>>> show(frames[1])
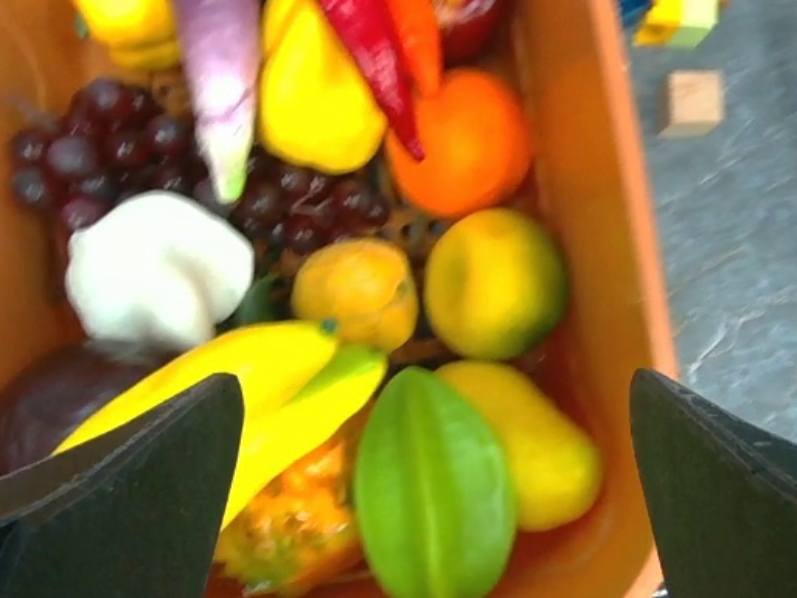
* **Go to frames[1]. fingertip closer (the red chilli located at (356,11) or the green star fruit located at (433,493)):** the green star fruit
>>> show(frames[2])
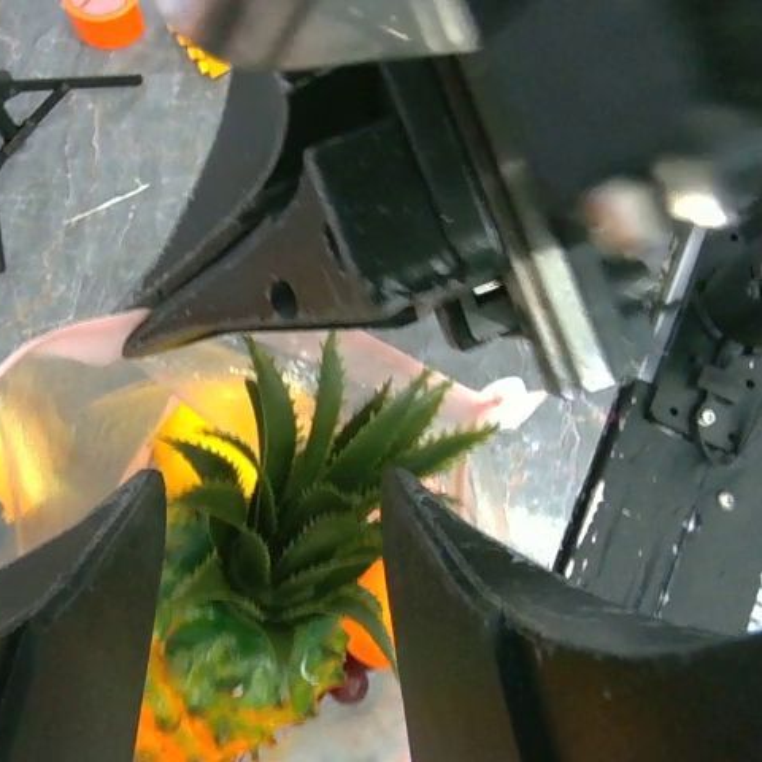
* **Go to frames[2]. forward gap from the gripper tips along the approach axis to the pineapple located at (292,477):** 2 cm
